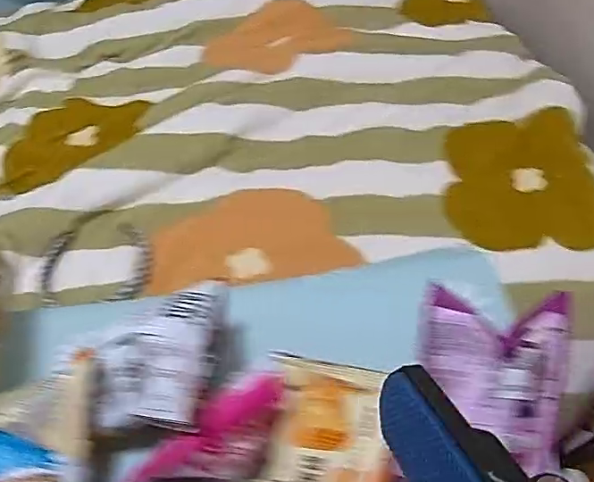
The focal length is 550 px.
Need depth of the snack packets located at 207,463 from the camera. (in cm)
28.2 centimeters
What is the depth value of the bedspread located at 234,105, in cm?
84.5 centimeters
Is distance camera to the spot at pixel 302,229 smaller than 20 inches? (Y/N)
N
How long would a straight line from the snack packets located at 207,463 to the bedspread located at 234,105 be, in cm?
65.7 centimeters
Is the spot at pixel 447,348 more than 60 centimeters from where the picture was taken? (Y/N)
N
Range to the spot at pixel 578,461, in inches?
39.6 inches
